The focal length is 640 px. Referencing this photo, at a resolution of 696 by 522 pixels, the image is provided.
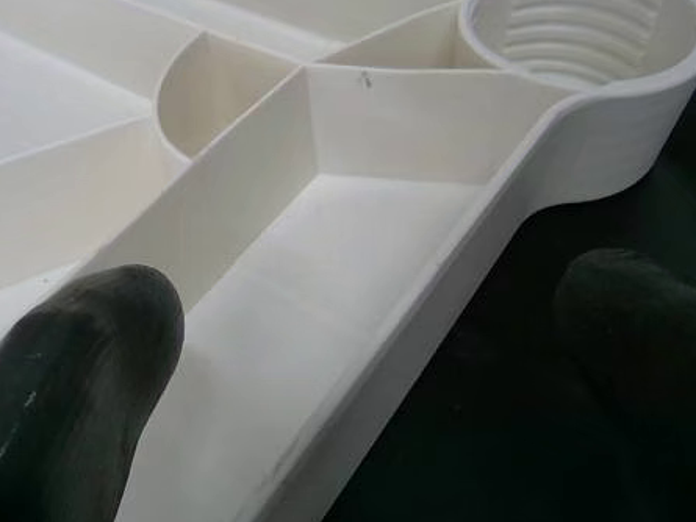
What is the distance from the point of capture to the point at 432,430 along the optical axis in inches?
4.67

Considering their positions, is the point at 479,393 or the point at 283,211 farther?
the point at 283,211

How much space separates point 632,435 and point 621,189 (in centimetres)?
8.5

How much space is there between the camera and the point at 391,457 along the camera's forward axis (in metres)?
0.117

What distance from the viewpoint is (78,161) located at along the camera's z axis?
0.143m

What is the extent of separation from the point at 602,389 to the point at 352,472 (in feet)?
0.149

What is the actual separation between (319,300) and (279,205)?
3.0 centimetres

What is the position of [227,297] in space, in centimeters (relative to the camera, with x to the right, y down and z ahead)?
(-2.7, 0.8, 14.5)

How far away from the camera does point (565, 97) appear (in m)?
0.134

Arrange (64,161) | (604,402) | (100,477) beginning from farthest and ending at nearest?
(64,161) > (604,402) > (100,477)

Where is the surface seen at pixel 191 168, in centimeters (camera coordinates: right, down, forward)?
(-3.2, -1.9, 13.0)

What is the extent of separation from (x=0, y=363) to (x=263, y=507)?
37mm

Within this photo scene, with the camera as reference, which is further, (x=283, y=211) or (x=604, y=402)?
(x=283, y=211)

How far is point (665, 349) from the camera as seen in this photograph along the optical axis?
7.8 cm

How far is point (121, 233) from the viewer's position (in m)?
0.116

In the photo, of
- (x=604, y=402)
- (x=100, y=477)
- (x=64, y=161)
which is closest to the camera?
(x=100, y=477)

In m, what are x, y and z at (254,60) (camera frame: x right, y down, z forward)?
(-0.024, -0.052, 0.161)

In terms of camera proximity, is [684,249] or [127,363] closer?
[127,363]

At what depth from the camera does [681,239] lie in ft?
0.474

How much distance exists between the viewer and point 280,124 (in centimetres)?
15.0

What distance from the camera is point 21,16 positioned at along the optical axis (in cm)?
21.1

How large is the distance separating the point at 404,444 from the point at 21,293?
9.7cm
